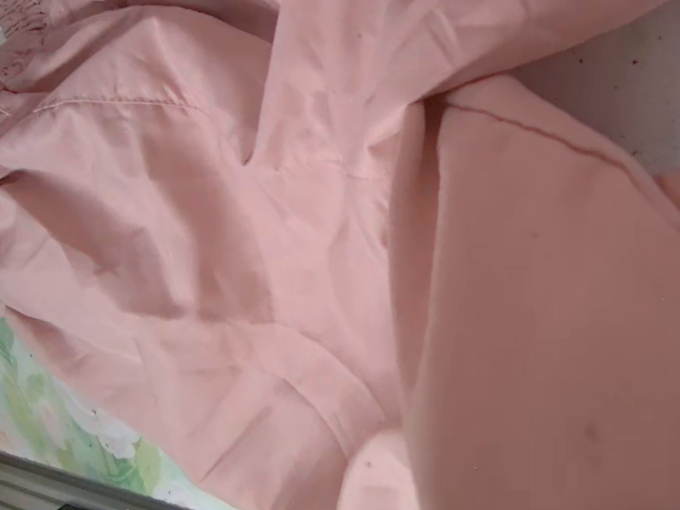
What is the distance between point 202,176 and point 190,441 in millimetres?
133

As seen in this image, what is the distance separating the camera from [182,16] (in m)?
0.267

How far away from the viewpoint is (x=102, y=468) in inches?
22.65

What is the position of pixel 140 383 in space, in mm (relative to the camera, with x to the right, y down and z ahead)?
(-100, 63, 346)

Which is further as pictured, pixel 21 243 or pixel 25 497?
pixel 25 497

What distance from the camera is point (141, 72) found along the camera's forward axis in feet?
0.912

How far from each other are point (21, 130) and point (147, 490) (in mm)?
330

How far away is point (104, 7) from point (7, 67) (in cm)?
5.8

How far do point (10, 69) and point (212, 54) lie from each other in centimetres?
13.7

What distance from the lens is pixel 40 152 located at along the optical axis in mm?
309

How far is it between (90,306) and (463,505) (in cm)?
26.6

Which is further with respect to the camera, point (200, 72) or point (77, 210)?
point (77, 210)

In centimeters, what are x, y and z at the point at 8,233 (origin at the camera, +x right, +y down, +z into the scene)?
(-15.6, -1.2, 32.5)

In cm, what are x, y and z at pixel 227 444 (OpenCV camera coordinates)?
(-5.3, 9.0, 32.5)

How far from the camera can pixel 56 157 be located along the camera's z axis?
1.007 feet

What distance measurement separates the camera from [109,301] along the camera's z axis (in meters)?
0.306

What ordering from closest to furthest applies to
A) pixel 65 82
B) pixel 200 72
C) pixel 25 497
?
pixel 200 72 → pixel 65 82 → pixel 25 497

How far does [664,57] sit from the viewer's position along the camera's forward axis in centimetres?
18.6

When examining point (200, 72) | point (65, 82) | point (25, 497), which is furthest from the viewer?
point (25, 497)

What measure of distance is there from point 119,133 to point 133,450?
0.320m

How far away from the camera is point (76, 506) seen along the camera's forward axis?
0.634m

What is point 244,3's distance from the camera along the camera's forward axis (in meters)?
0.269

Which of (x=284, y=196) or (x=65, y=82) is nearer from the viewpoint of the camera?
(x=284, y=196)
